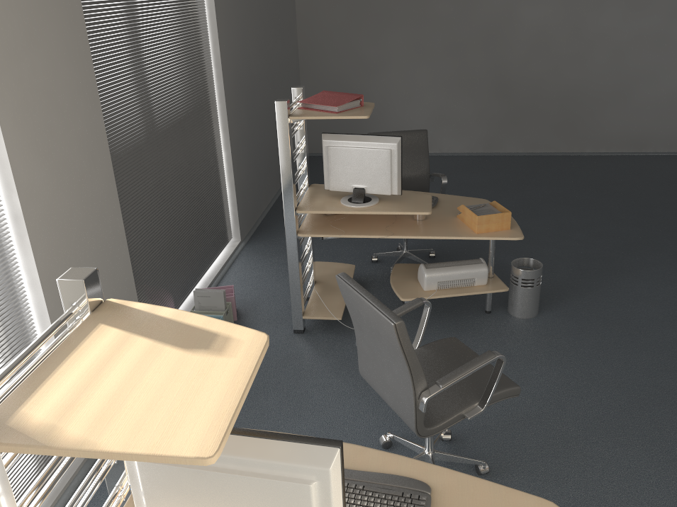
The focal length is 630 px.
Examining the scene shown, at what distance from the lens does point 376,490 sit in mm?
1948

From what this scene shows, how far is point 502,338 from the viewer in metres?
4.11

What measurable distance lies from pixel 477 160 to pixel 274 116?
8.93 ft

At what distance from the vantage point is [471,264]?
415cm

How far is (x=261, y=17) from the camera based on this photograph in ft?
20.5

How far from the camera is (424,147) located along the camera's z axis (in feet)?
16.7

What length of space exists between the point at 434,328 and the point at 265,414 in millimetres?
1357

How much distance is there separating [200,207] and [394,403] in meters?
2.74

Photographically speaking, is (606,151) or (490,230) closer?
(490,230)

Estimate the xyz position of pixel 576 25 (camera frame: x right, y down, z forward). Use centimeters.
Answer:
(282, -271, 740)

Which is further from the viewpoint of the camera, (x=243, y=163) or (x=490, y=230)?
(x=243, y=163)

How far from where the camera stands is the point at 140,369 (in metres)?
1.33

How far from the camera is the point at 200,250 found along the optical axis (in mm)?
4896

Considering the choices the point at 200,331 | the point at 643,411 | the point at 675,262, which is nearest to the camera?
the point at 200,331

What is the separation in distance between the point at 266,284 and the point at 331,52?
4.08 meters

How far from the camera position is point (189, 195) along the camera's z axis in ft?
15.2

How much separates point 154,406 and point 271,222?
506cm

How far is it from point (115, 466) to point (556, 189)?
5987mm

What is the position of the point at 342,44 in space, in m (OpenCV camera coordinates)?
(0.05, -2.63, 7.85)

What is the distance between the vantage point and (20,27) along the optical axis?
259 centimetres

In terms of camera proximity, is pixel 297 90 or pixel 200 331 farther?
pixel 297 90

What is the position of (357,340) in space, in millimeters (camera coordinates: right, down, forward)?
(87, 394, 2857)

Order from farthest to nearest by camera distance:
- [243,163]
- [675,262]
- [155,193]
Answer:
[243,163] → [675,262] → [155,193]
